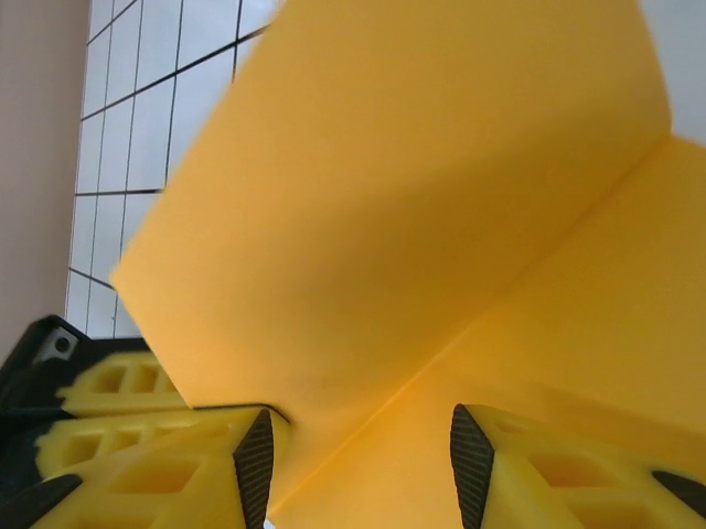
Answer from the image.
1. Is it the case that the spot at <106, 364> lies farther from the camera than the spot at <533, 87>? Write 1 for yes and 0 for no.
1
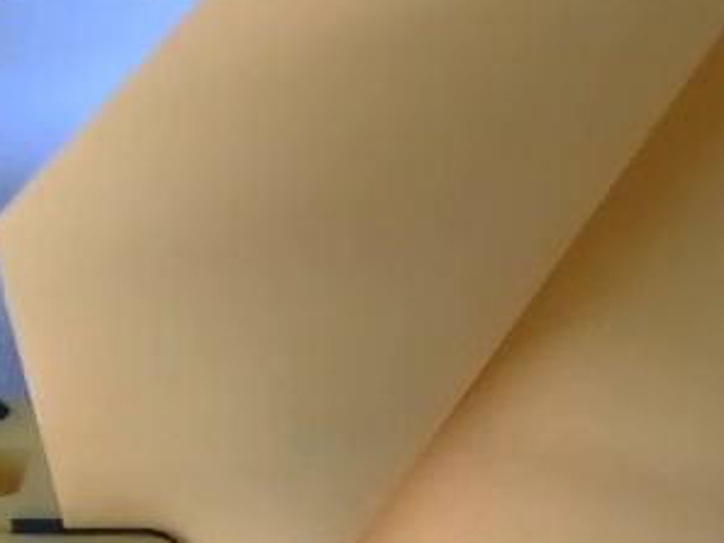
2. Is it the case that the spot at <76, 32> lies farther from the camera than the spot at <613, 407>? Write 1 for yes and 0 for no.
1
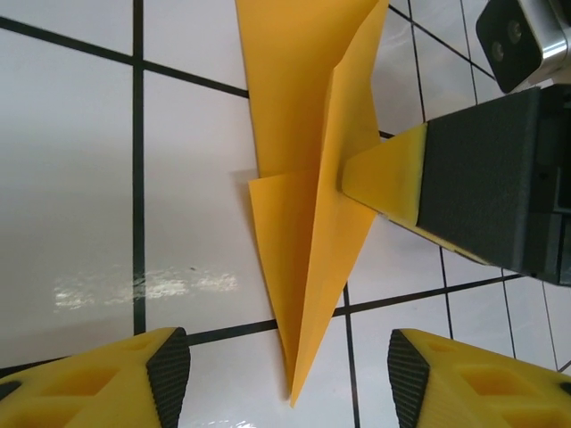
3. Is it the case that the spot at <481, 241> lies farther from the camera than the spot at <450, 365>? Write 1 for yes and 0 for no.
1
